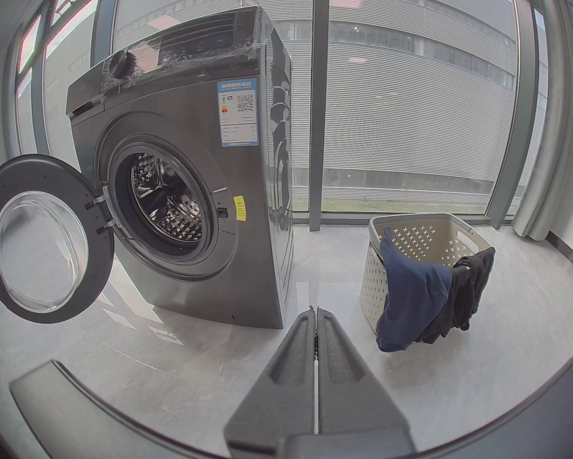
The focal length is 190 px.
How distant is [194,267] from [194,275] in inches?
1.45

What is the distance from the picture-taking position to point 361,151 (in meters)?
1.003

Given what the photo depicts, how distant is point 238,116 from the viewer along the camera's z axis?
0.278 m

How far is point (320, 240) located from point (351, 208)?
344 mm

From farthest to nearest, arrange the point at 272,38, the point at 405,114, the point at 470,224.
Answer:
the point at 470,224, the point at 405,114, the point at 272,38

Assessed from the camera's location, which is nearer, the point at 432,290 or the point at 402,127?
the point at 432,290

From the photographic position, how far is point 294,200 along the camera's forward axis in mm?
1187

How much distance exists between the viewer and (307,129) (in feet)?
2.998

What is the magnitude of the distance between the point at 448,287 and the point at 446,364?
0.367 metres

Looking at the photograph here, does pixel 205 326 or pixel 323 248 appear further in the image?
pixel 323 248

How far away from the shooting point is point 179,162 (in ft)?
1.145

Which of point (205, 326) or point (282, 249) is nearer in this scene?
point (282, 249)

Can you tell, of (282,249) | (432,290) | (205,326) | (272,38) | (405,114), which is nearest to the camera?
(272,38)

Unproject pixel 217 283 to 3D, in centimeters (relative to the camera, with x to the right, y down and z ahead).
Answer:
(-19.4, 15.2, 52.1)

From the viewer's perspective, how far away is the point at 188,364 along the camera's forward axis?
1.751 ft

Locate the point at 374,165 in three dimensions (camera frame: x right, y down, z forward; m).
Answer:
(0.531, -0.387, 1.036)

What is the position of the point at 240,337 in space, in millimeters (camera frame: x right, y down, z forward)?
(-167, 378, 623)

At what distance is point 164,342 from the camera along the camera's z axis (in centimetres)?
59.0

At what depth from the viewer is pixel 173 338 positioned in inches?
24.00

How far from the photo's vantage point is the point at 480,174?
925mm

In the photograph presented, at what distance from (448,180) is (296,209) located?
1.088 m

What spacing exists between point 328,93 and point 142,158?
93.0 centimetres

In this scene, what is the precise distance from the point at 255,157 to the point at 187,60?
0.205 m
